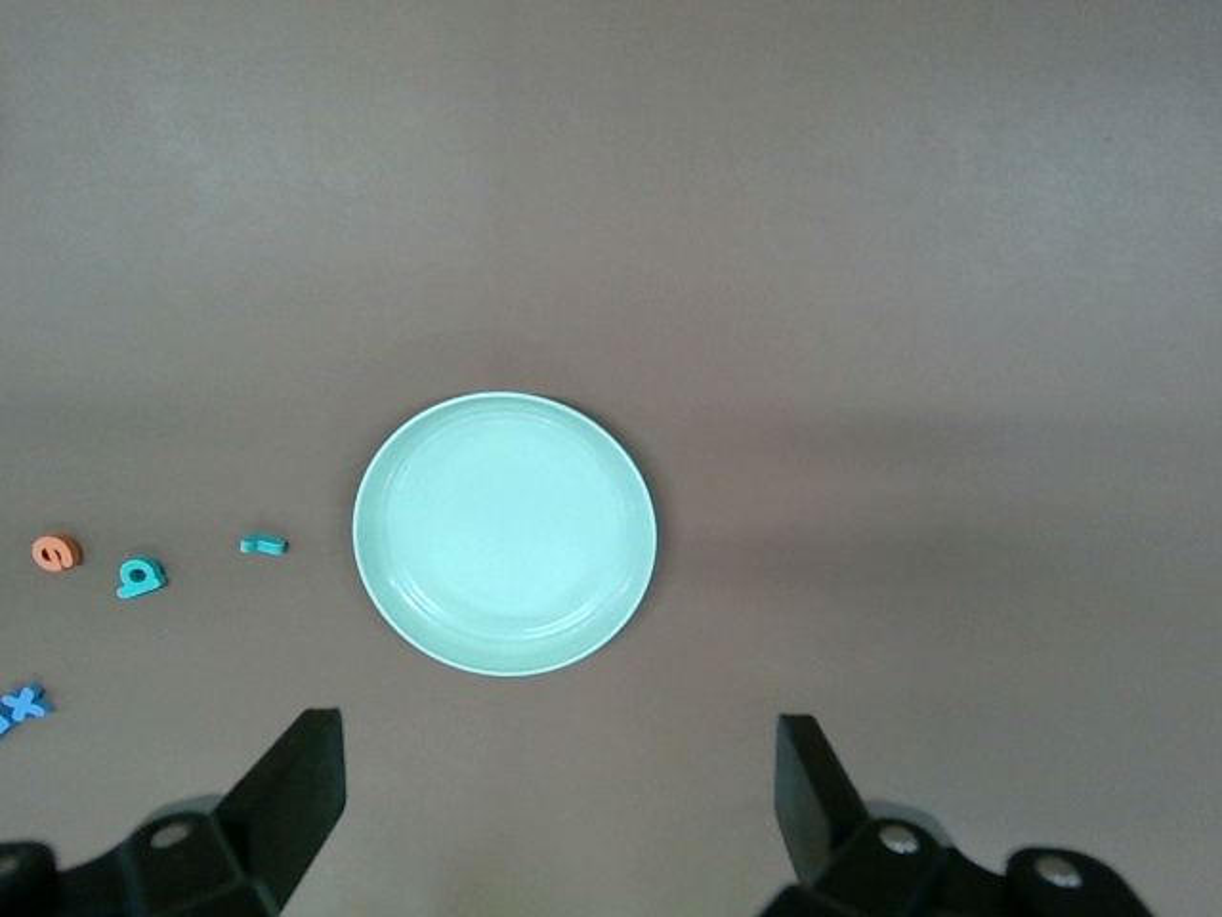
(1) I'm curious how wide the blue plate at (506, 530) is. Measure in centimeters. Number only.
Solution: 20
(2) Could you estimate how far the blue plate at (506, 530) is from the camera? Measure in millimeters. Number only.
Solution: 503
